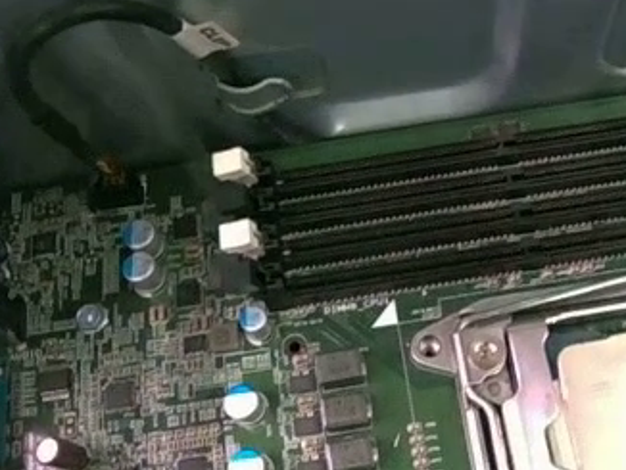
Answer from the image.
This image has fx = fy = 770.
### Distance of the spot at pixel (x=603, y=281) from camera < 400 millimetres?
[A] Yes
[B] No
[A]

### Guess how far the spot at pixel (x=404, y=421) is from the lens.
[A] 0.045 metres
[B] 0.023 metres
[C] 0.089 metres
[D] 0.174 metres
[D]

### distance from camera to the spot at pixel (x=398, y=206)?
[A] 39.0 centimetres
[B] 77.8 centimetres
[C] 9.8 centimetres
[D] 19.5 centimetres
[D]

